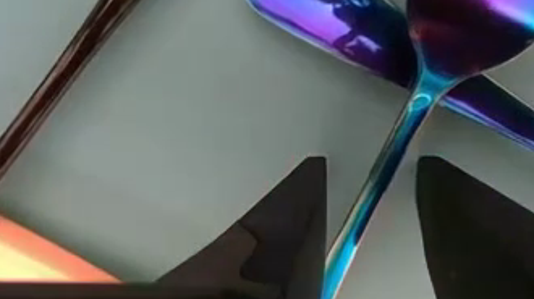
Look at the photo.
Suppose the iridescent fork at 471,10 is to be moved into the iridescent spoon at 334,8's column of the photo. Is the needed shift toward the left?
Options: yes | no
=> yes
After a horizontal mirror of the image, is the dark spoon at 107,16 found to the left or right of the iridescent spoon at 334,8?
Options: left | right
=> right
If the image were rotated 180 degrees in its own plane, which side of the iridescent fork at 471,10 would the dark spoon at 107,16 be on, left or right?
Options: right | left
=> right
